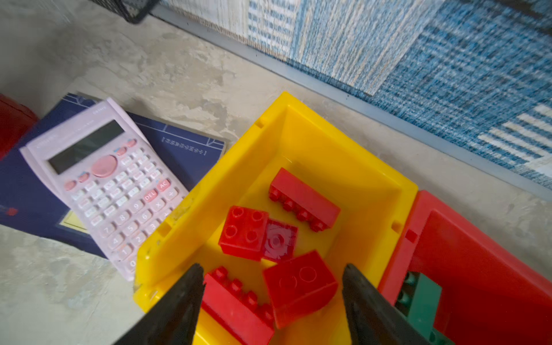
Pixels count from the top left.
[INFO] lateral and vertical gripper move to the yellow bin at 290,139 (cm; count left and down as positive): -1.8, -3.1
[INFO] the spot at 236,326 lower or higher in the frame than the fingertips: lower
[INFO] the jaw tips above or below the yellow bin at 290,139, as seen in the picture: below
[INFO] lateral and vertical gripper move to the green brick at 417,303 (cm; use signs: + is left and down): -11.4, 6.8
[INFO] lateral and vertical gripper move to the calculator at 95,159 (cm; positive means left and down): 15.8, -1.6
